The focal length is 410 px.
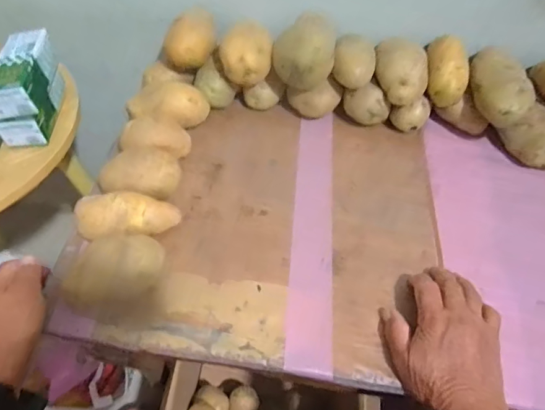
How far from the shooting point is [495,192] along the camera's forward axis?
21.35 inches

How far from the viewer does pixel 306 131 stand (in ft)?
1.956

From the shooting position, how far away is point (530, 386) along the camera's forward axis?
398mm

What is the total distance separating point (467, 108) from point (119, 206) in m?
0.474

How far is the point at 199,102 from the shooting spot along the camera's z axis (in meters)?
0.541

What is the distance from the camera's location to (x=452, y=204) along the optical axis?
534 mm

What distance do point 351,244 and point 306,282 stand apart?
74 millimetres

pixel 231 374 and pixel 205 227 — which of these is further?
pixel 231 374

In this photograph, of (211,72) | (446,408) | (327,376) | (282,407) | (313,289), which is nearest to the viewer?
(446,408)

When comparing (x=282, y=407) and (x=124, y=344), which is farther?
(x=282, y=407)

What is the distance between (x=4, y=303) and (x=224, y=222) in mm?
230

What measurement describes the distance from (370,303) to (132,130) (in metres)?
0.334

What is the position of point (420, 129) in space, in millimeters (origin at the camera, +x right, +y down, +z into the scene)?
(206, -105, 589)

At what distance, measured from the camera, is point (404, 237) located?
487mm

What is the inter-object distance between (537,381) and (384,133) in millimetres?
345

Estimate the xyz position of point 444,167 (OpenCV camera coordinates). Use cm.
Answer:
(23.5, -5.1, 57.9)

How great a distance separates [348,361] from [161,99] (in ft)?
1.248

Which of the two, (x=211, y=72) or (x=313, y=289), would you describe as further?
(x=211, y=72)

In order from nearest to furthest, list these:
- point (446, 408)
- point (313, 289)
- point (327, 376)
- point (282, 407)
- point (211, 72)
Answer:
point (446, 408) < point (327, 376) < point (313, 289) < point (211, 72) < point (282, 407)

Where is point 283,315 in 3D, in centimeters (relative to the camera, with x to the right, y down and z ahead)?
(1.1, 11.1, 41.6)

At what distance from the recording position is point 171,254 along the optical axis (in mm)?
449

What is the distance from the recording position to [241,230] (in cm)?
47.7

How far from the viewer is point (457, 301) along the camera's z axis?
0.395 meters
